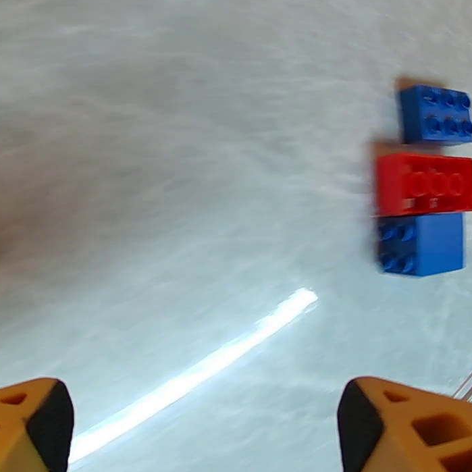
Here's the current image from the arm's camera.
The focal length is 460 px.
After flipping this image so left swaps with right, is the dark blue lego located at (435, 114) on the left or right?
=> left
Where would you grab the blue brick located at (420, 246), its right or left side, to pull it out toward the nearest side edge of the image?
=> right
